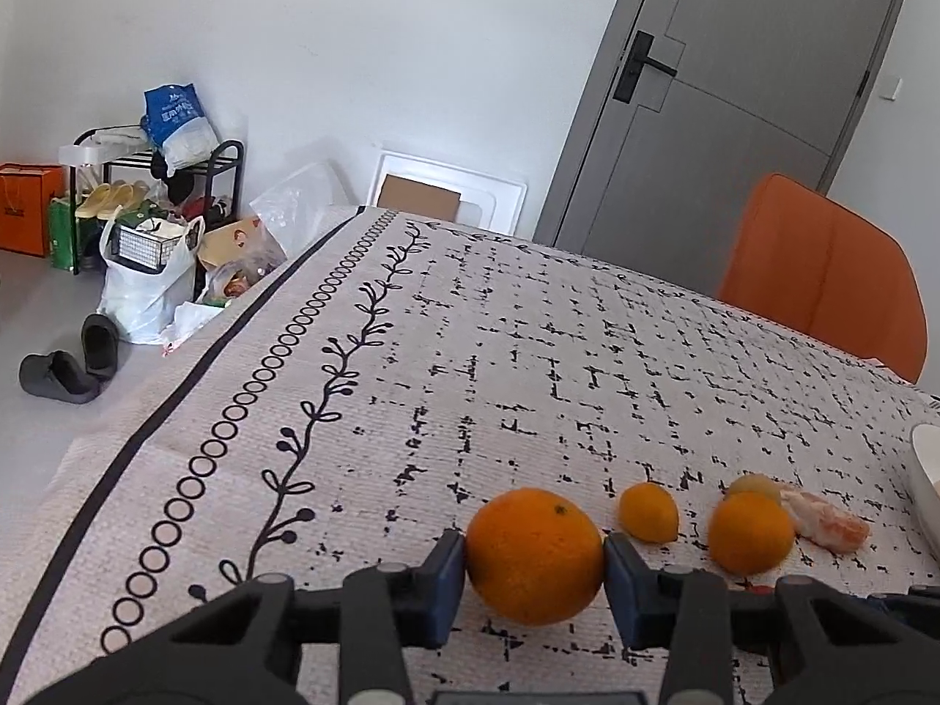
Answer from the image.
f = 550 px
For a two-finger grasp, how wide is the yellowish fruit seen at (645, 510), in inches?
Approximately 1.0 inches.
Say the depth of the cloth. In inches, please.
It's 10.5 inches away.
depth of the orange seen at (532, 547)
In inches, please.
5.2 inches, roughly.
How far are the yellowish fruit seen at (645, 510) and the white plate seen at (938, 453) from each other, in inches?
It comes to 12.4 inches.
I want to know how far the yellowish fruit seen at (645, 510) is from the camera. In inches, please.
It's about 8.3 inches away.
